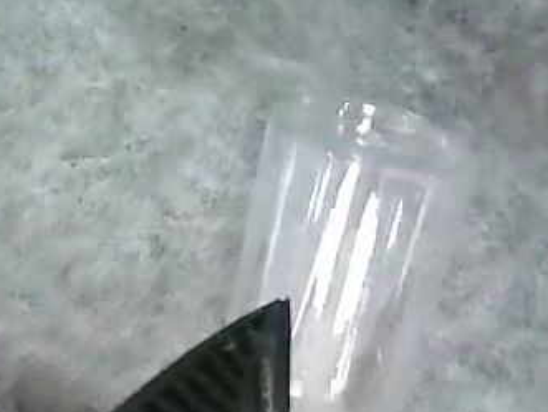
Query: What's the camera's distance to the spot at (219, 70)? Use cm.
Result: Around 17.0 centimetres.
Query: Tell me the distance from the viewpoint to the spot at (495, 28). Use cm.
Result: I'd say 14.9 centimetres.
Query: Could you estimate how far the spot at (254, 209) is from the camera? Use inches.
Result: Its depth is about 7.1 inches.
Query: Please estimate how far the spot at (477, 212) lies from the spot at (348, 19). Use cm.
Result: About 5.2 centimetres.
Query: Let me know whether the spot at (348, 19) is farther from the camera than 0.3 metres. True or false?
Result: False.
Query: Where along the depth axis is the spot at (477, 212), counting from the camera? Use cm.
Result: Around 16.5 centimetres.
